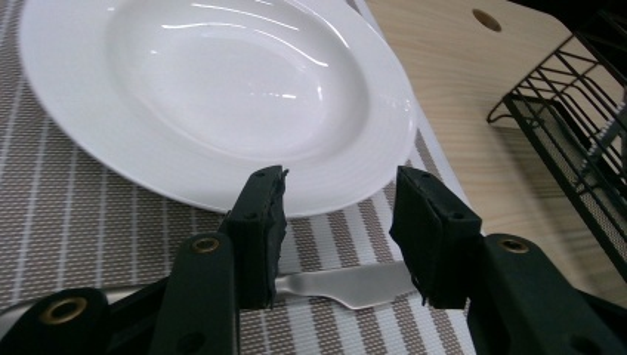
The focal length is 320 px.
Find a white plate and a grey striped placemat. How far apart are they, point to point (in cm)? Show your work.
White plate: pixel (206, 90), depth ≈ 19.4 cm
Grey striped placemat: pixel (92, 232), depth ≈ 13.6 cm
Difference across the image ≈ 8.2 cm
Depth difference = 19.4 - 13.6 = 5.8 cm
Total distance = sqrt(difference across the image^2 + depth difference^2) = sqrt(8.2^2 + 5.8^2) = 10.0 cm
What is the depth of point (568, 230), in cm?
25.9
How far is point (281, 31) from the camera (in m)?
0.238
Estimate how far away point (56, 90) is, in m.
0.126
